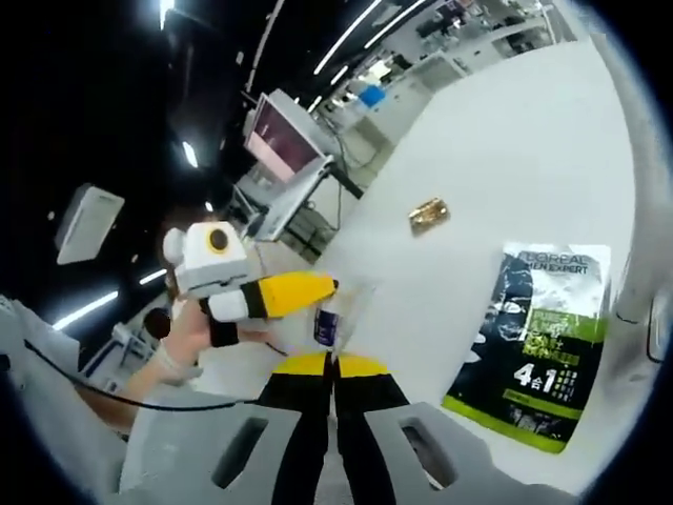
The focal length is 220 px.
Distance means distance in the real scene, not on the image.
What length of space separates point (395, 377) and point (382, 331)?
0.063 meters

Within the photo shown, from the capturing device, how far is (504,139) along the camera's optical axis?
25.4 cm

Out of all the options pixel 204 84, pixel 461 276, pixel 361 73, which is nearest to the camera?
pixel 461 276

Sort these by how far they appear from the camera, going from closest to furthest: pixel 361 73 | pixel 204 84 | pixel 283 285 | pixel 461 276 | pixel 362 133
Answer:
pixel 283 285 → pixel 461 276 → pixel 204 84 → pixel 362 133 → pixel 361 73

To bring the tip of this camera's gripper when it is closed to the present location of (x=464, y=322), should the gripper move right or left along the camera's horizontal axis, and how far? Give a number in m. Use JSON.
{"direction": "right", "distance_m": 0.107}

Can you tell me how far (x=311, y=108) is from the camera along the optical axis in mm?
4421

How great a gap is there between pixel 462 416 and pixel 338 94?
18.285 feet

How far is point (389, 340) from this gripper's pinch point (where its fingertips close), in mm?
117

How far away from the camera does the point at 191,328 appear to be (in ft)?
0.638

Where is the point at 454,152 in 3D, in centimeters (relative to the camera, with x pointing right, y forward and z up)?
(23.8, 35.7, 19.9)

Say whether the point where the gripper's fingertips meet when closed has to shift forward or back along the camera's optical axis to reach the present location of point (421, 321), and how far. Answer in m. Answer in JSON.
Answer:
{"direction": "forward", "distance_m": 0.082}

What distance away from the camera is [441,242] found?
0.258m

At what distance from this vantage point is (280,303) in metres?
0.139

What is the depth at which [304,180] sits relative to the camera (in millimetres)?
591

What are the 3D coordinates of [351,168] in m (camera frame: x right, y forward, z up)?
(0.315, 3.593, 1.438)

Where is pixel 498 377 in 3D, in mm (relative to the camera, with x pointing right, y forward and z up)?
(123, 112, -91)

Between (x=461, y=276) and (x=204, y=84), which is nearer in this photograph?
(x=461, y=276)

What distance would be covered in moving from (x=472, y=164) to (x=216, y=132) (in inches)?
27.96

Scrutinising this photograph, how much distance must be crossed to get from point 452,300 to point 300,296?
152 millimetres

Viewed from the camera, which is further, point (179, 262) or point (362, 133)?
point (362, 133)

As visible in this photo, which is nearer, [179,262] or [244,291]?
[244,291]

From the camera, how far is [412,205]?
1.195 feet

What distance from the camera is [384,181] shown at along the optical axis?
536 mm

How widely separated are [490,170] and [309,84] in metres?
5.459

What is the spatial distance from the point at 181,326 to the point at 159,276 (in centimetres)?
500.8

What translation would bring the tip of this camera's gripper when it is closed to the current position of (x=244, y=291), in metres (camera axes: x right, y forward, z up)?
(-0.074, 0.021, 0.028)

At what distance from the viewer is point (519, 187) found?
192 mm
